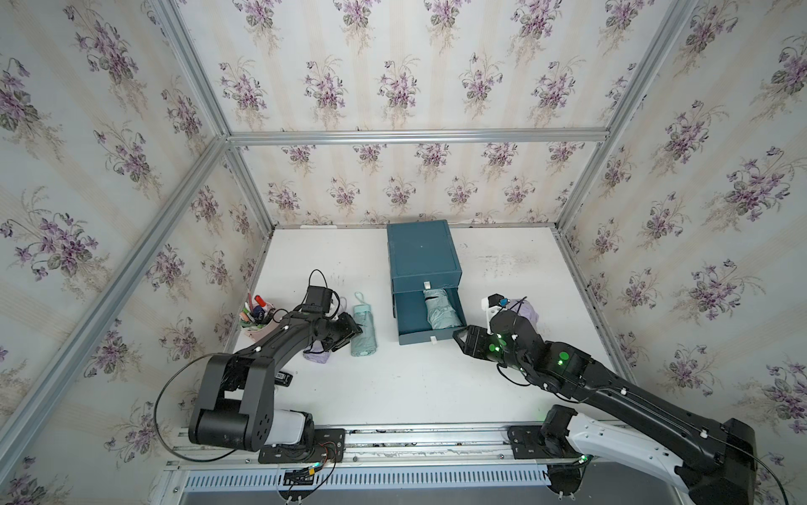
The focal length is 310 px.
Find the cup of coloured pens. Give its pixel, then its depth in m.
(254, 309), 0.878 m
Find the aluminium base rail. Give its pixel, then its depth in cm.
(439, 445), 76.1 cm
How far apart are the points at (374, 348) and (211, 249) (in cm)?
57.0
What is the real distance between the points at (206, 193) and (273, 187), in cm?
26.1
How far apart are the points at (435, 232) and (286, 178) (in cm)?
59.0
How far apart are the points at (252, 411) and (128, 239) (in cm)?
49.8
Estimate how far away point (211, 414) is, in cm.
42.7
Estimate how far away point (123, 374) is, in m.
0.63
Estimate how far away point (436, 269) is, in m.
0.82
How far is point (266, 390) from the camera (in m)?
0.45
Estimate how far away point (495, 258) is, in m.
1.13
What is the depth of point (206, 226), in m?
0.90
